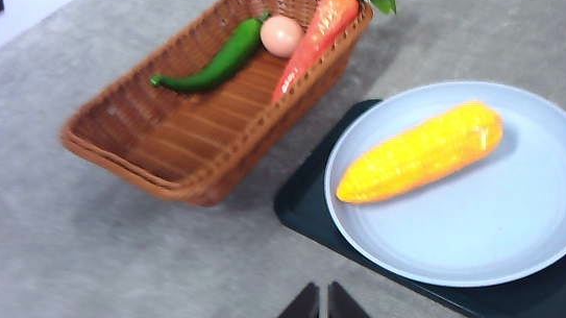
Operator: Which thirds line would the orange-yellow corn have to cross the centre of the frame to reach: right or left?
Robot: left
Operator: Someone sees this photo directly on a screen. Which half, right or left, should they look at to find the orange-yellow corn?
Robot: right
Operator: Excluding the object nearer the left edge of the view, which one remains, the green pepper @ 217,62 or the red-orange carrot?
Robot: the red-orange carrot
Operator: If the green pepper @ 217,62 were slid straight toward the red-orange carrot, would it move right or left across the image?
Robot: right
